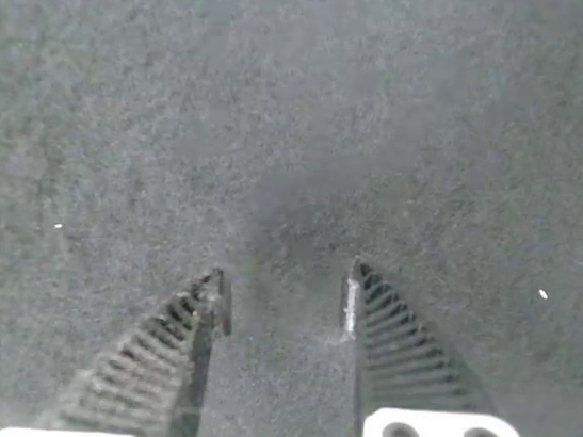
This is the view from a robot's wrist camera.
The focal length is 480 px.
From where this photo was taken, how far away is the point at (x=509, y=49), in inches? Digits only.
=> 4.9
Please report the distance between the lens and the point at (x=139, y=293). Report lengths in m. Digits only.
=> 0.132
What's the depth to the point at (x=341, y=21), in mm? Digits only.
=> 120
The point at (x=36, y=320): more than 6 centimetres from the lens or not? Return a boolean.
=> true
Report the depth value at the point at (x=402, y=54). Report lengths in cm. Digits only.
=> 12.3
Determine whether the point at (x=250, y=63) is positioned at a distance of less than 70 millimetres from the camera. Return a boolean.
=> false
